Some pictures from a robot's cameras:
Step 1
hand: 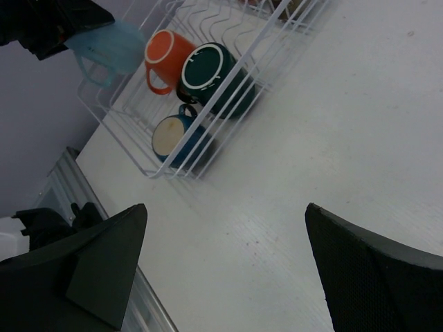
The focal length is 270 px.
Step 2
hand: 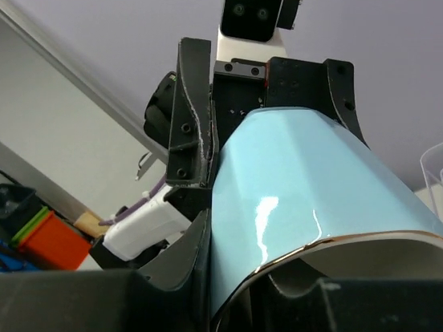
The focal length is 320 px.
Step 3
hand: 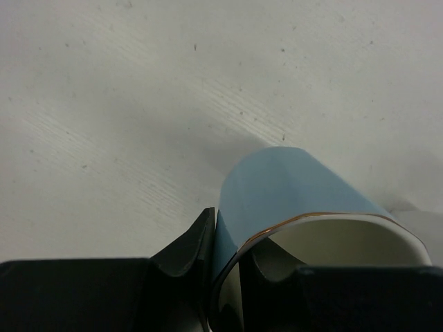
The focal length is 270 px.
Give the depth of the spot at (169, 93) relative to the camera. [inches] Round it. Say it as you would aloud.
Nine inches.
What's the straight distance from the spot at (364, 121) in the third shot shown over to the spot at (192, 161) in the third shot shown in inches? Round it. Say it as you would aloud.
Six inches.
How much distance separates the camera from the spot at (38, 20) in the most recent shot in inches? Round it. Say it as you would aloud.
Eight inches.
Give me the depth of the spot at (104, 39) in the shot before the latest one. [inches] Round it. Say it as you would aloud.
Twenty-five inches.
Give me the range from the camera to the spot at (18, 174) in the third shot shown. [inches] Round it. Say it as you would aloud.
Nine inches.
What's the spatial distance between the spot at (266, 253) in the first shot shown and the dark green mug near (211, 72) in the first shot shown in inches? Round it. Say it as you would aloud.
Ten inches.
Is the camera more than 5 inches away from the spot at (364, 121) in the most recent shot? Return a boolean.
True
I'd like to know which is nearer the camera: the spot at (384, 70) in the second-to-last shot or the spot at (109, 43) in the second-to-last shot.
The spot at (384, 70) in the second-to-last shot.
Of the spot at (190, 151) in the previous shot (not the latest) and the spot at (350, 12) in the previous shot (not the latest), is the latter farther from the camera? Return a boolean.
True
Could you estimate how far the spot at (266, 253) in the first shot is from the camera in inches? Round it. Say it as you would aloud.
Fifteen inches.
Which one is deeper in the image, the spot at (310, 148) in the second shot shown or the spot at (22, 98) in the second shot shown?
The spot at (22, 98) in the second shot shown.
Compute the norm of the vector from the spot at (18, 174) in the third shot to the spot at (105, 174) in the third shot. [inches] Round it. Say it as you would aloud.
Three inches.
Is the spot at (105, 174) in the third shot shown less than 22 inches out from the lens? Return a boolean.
True
